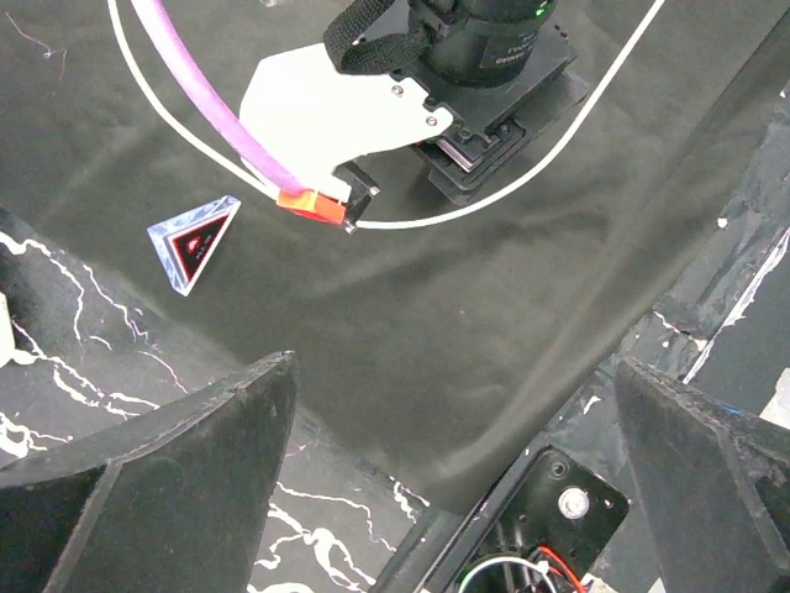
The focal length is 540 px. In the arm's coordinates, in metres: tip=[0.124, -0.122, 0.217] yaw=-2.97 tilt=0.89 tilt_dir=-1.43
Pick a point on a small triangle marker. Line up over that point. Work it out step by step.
Small triangle marker: at (185, 235)
Going straight down, the gripper lands at: (448, 333)
Error right in the image ~ -0.153 m
Error up in the image ~ 0.059 m
Image right, in the arm's axes = (cos(yaw), sin(yaw)) = (cos(-2.97), sin(-2.97)) = (-0.985, -0.171)
Image up, in the arm's axes = (-sin(yaw), cos(yaw)) = (0.171, -0.985)
Move = error right * image right + error up * image up = -0.153 * (-0.985, -0.171) + 0.059 * (0.171, -0.985) = (0.161, -0.032) m
New position = tip + move = (0.124, -0.122) + (0.161, -0.032) = (0.285, -0.154) m
Length of the move = sqrt(0.161**2 + (-0.032)**2) = 0.164 m
Already lined up (within 0.02 m)? 0.164 >= 0.02, so no
